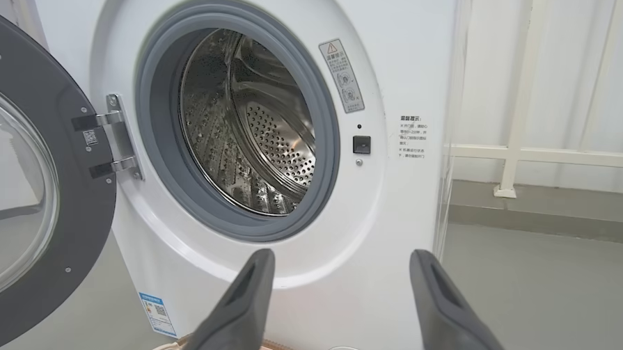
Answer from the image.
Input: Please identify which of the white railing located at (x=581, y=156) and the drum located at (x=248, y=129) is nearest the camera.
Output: The drum sits closer.
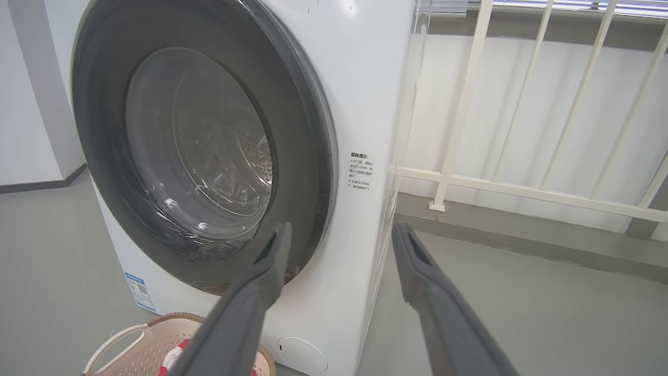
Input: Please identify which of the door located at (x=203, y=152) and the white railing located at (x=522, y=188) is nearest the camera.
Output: The door sits closer.
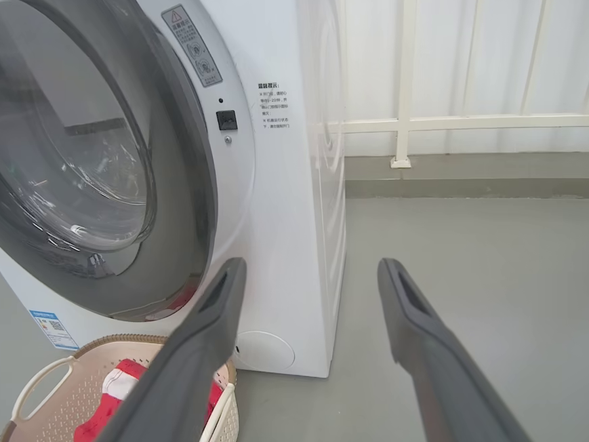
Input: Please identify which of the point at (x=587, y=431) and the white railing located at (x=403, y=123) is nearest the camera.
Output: The point at (x=587, y=431) sits closer.
